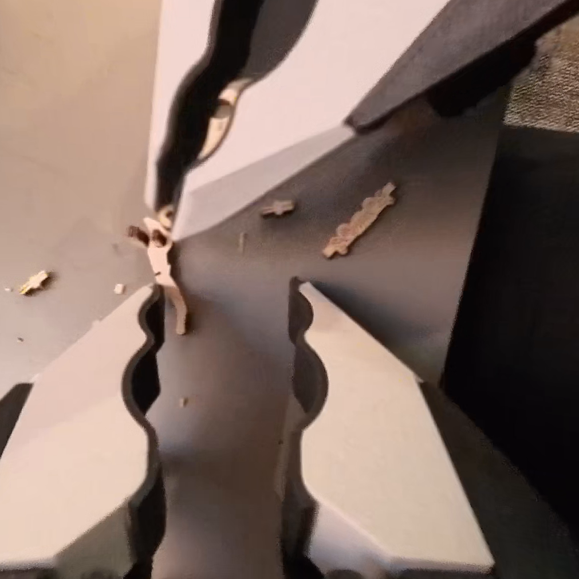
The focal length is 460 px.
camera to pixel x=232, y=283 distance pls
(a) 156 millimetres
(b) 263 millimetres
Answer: a
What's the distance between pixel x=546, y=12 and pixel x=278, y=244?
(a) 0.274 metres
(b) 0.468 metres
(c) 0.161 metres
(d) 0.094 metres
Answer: d
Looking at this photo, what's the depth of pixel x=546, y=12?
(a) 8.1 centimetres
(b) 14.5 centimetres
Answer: a
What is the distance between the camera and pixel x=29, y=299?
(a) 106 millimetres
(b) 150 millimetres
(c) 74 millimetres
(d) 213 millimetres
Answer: b
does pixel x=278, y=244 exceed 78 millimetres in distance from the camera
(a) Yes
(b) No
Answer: a
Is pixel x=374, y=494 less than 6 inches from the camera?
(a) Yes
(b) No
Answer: a
